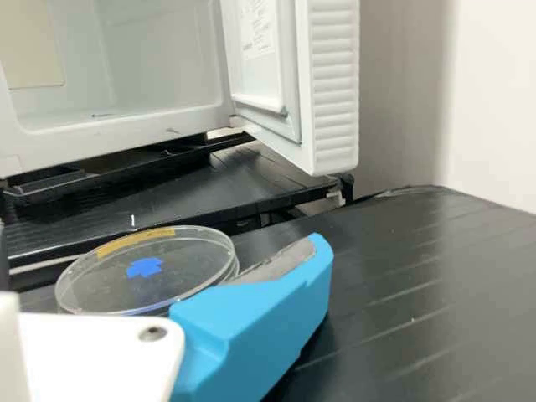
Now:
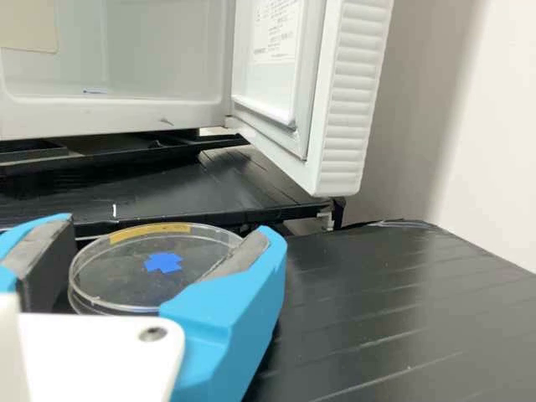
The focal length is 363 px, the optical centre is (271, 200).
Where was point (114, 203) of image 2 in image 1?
[132, 214]
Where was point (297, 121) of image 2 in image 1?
[287, 106]
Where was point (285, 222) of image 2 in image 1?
[297, 207]
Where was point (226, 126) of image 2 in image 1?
[232, 126]
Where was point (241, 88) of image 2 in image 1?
[238, 86]
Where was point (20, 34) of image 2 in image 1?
[28, 73]
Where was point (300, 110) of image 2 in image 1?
[288, 95]
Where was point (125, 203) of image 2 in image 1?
[142, 212]
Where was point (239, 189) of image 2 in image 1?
[249, 183]
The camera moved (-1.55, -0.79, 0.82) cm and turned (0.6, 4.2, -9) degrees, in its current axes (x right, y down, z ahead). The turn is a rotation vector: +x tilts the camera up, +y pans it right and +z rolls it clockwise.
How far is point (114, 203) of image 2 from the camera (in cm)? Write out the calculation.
Same point in image 1: (132, 214)
Lens distortion: small
Without the rotation = (132, 214) rotated by (-0.6, -4.2, 9) degrees = (100, 194)
Shift in x = 100 − 114 = -14 px
Pixels from centre = 100 − 271 = -171 px
Depth = (focal length × move right − pixels from centre × move ahead) ÷ shift = (363 × (-1.55) − (-171) × 0.82) ÷ (-14) = (-562.65 − (-140.22)) ÷ (-14) = -422.43 ÷ (-14) = 30.2 cm
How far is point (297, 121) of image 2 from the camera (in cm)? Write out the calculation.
Same point in image 1: (287, 106)
Lens distortion: small
Without the rotation = (287, 106) rotated by (-0.6, -4.2, 9) degrees = (275, 112)
Shift in x = 275 − 297 = -22 px
Pixels from centre = 275 − 271 = 4 px
Depth = (focal length × move right − pixels from centre × move ahead) ÷ shift = (363 × (-1.55) − 4 × 0.82) ÷ (-22) = (-562.65 − 3.28) ÷ (-22) = -565.93 ÷ (-22) = 25.7 cm
